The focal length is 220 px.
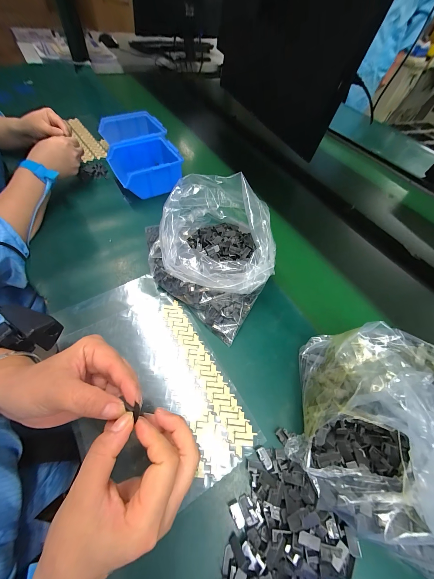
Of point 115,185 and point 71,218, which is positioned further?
point 115,185

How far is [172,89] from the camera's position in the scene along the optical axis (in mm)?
1029

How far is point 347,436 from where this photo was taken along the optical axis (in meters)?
0.245

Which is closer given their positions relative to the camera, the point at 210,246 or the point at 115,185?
the point at 210,246

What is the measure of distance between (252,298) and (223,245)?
0.102 m

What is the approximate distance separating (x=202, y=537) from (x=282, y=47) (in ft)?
5.059

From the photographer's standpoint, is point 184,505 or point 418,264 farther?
point 418,264

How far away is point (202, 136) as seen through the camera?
0.714 metres

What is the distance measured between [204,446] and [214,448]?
0.012 metres

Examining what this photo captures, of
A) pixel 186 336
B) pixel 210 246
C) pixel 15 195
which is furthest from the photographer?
pixel 15 195

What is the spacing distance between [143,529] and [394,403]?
21.2cm

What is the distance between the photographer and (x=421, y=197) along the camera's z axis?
63.1 cm

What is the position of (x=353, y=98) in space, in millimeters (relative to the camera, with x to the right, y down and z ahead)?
(860, -1201, 1420)

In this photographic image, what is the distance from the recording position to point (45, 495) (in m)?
0.258

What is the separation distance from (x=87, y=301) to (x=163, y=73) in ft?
3.957

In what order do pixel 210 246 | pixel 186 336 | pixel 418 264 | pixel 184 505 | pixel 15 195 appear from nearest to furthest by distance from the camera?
pixel 184 505 < pixel 186 336 < pixel 210 246 < pixel 15 195 < pixel 418 264

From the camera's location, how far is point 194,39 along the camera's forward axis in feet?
4.079

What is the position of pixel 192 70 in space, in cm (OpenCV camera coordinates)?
(-12.1, -106.8, 110.1)

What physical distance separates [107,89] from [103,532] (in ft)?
3.836

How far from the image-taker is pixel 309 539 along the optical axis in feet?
0.684

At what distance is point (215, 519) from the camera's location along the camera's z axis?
22.9 centimetres

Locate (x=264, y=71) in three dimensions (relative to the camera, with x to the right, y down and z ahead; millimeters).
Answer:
(247, -1125, 1167)

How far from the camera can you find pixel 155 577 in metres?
0.202
